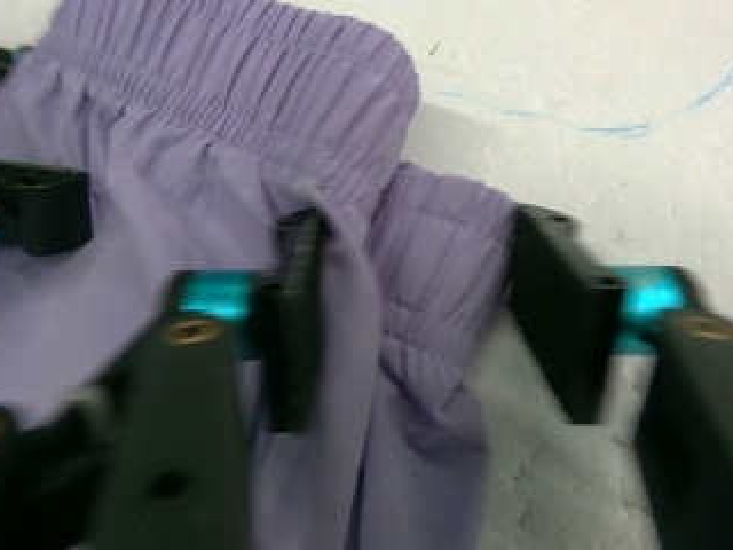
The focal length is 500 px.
### What's the camera's distance to the point at (150,90)?
about 13.3cm

### What's the camera's distance to the point at (598,386)?
about 7.5cm

### What's the camera's distance to the point at (330,209)?
about 10.3cm

### What's the camera's distance to the point at (621,37)?
about 12.8cm

### What's the camera's distance to the point at (724,234)?
about 10.2cm

### What's the camera's distance to the point at (388,464)?
about 8.8cm

### Under 14cm from the camera, the point at (534,512)?
yep

